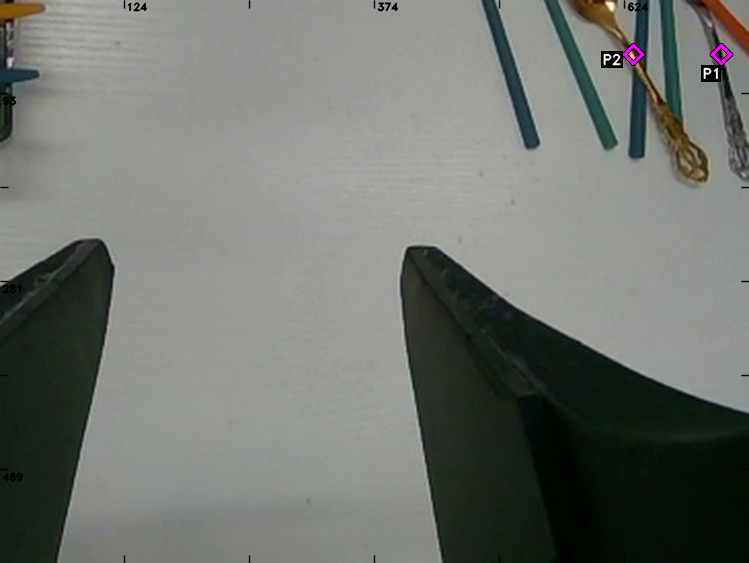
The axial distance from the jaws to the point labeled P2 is 27 centimeters.
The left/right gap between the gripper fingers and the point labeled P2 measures 21 centimeters right.
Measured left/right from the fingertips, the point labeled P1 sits 27 centimeters right.
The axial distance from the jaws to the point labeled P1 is 28 centimeters.
